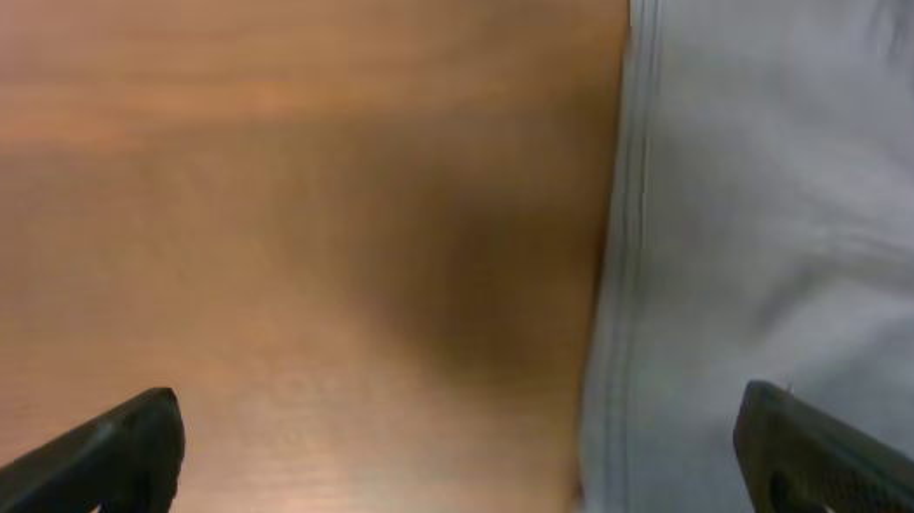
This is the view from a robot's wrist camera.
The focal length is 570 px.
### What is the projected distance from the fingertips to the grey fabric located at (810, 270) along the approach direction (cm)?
13.4 cm

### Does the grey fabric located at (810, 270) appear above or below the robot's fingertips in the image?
above

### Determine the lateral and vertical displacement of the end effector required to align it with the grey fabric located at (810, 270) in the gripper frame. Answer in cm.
right by 14.7 cm / down by 4.3 cm

